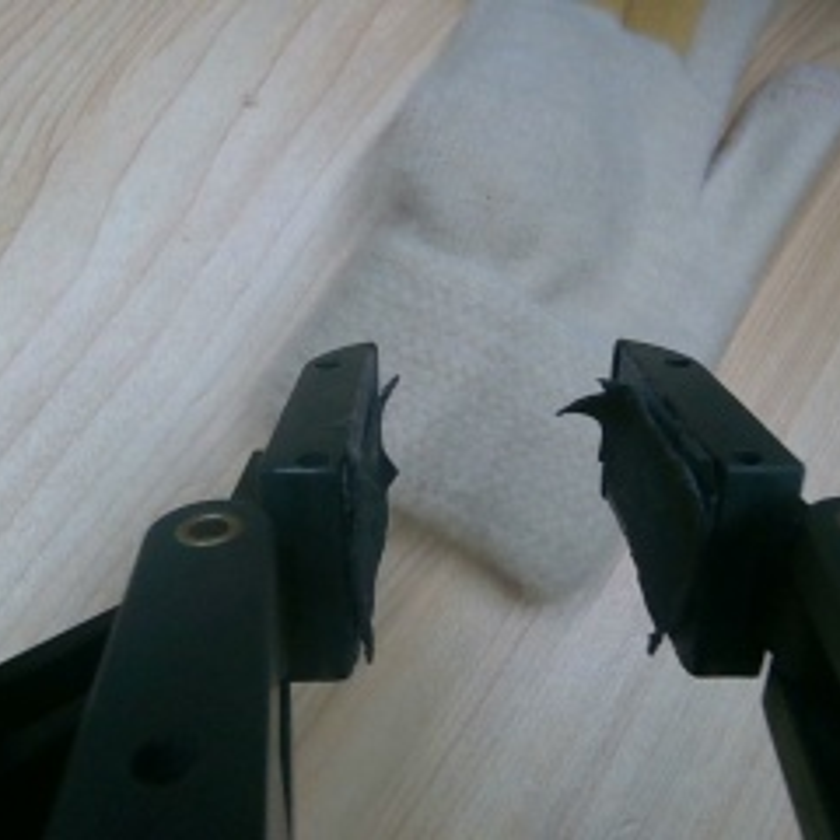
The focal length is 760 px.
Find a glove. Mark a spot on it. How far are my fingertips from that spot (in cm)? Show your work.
Where the fingertips would meet: at (512, 433), depth ≈ 11.2 cm
Glove: at (582, 218), depth ≈ 17.1 cm
Forward = object depth - fingertip depth = 17.1 - 11.2 = 5.9 cm
Right of the fingertips ≈ 2.1 cm
Down from the fingertips ≈ -4.7 cm
Straight-line distance = √(forward² + right² + down²) = √(5.9² + 2.1² + (-4.7)²) = 7.8 cm
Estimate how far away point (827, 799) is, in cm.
6.4
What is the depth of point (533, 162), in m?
0.168
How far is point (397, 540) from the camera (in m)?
0.158
